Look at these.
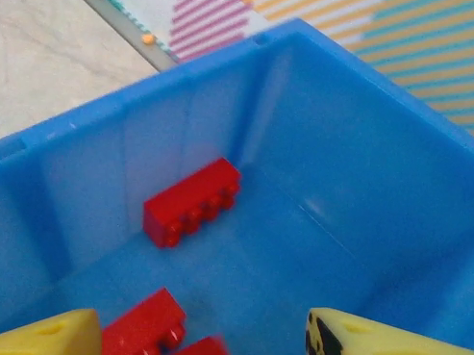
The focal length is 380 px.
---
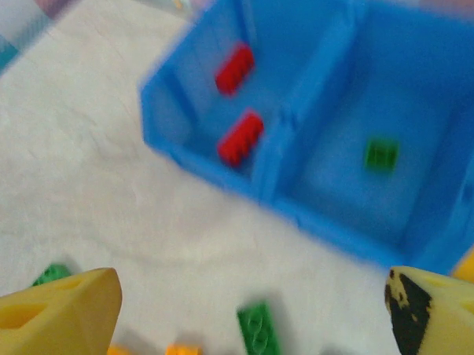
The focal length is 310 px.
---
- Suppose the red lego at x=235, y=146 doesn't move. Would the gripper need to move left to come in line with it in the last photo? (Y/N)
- Y
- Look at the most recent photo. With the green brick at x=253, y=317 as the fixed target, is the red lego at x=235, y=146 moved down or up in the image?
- down
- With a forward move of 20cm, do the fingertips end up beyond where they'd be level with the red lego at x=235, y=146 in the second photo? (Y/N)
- N
